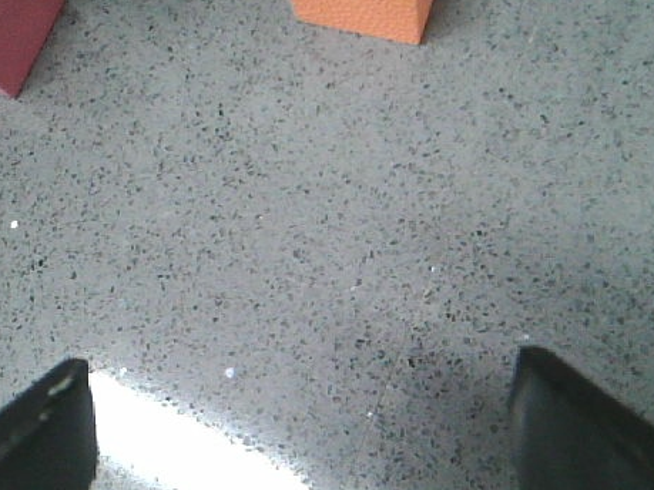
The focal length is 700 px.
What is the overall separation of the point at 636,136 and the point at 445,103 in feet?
0.261

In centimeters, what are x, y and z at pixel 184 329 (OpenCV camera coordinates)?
(-6.2, 3.7, 30.4)

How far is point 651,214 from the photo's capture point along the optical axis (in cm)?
29.0

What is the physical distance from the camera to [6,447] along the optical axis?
0.085 metres

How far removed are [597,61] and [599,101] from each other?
0.019 meters

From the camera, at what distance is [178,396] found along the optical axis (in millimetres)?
298

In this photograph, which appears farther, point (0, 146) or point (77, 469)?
point (0, 146)

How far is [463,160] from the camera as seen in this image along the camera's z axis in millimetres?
306

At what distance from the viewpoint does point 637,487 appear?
8.1cm

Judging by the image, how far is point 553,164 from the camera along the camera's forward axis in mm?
300

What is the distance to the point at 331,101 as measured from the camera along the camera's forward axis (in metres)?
0.321

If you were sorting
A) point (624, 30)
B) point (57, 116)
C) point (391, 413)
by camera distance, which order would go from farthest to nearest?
1. point (57, 116)
2. point (624, 30)
3. point (391, 413)

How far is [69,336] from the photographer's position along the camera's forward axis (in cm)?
31.1

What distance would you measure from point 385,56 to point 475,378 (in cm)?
14.9

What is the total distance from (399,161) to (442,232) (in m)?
0.037

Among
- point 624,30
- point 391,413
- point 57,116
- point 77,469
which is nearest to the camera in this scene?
point 77,469

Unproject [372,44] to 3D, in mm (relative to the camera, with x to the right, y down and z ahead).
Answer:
(21, -93, 325)

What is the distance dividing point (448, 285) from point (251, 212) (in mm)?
92

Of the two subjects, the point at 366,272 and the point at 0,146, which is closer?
the point at 366,272

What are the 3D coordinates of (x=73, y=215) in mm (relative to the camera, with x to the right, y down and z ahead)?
(-119, -14, 325)

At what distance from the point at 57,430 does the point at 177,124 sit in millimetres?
247

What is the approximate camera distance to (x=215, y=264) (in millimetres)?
309

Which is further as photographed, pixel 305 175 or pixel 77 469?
pixel 305 175
